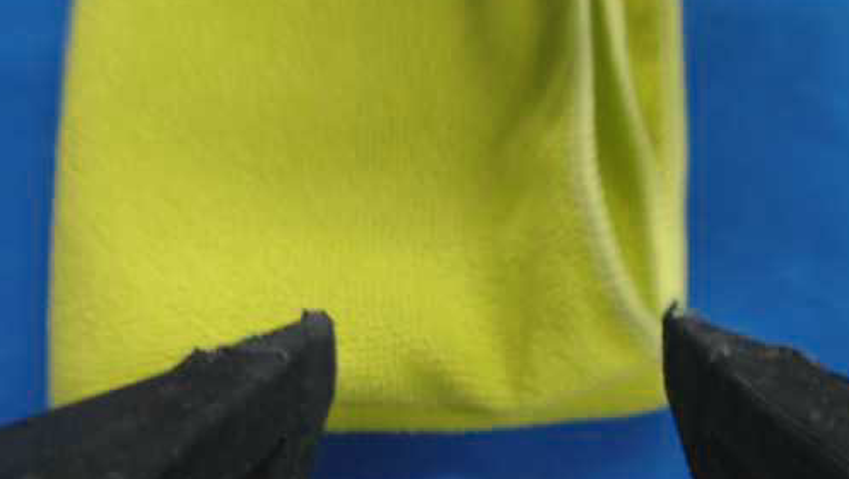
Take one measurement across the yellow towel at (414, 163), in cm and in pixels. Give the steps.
True size ≈ 14.3 cm
Opposite edges: (58, 163), (684, 163)
Size in the image = 684 − 58 = 626 px
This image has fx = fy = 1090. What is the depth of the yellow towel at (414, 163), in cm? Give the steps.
Distance from the camera = focal length × true size / size in the image = 1090 × 14.3 / 626 = 24.9 cm
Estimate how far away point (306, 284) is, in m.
0.24
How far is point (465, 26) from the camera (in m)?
0.25
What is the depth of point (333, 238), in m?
0.24
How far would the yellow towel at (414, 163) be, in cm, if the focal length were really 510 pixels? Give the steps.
Distance from the camera = focal length × true size / size in the image = 510 × 14.3 / 626 = 11.7 cm
